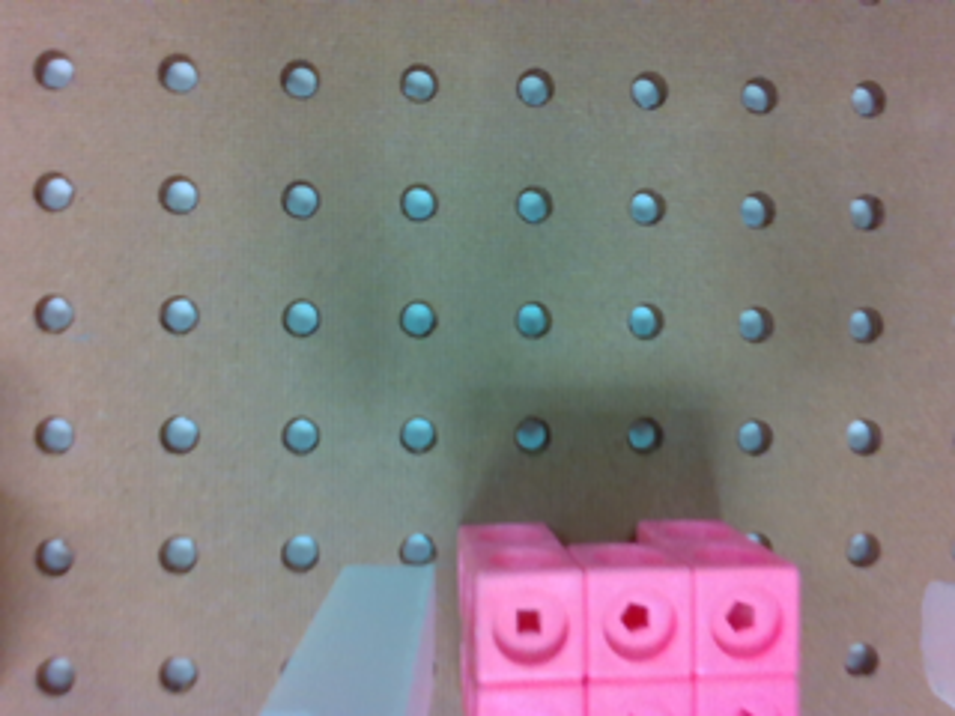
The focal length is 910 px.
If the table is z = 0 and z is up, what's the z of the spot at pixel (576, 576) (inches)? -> It's 1.6 inches up.
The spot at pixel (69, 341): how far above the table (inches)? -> Its height is 0.0 inches.
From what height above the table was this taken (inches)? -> It's 7.9 inches up.
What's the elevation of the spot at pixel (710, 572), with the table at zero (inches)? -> It's 1.6 inches up.
